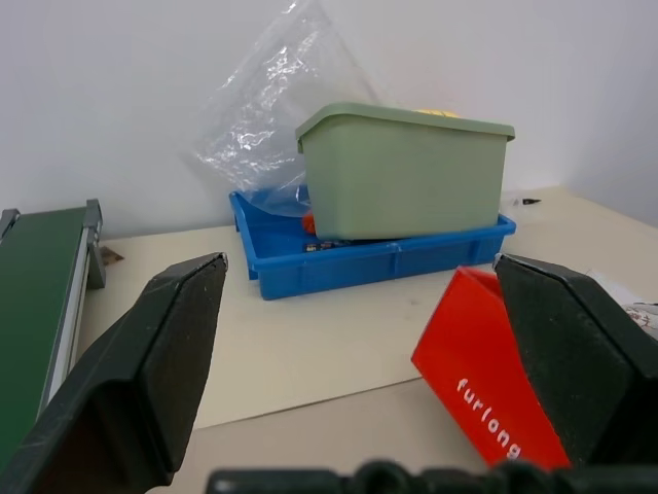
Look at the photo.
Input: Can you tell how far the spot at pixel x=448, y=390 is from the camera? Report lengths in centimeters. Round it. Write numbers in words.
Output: Twenty-nine centimetres.
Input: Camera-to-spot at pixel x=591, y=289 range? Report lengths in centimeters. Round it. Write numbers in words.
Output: Seven centimetres.
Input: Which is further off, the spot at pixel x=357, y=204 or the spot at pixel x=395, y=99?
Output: The spot at pixel x=395, y=99.
